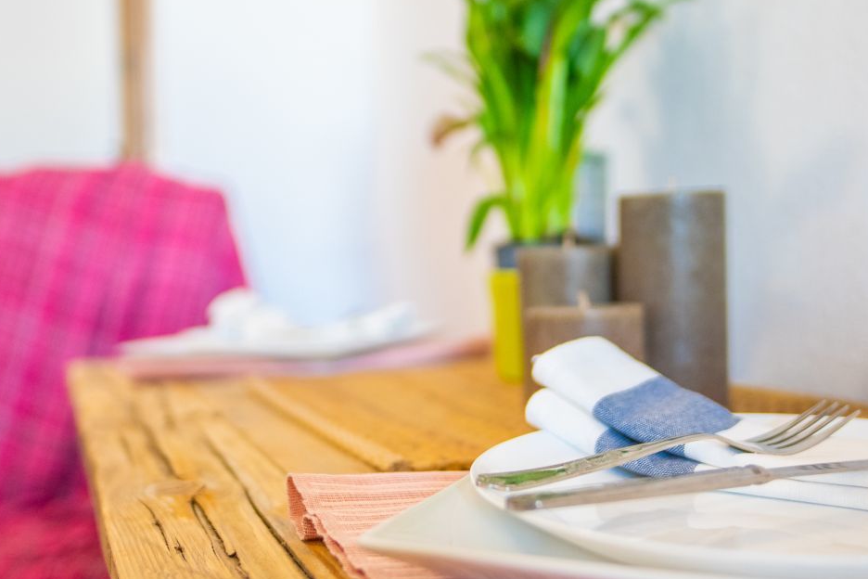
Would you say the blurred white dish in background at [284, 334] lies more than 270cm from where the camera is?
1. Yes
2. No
2.

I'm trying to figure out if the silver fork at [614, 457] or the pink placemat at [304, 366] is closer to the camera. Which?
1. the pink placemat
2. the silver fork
2.

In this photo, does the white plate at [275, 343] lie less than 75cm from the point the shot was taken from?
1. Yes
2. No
2.

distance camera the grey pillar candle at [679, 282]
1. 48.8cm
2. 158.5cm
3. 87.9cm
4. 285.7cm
3.

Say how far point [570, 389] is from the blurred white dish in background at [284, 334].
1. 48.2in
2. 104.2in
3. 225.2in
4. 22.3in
4.

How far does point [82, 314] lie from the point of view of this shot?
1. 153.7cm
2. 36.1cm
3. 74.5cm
1.

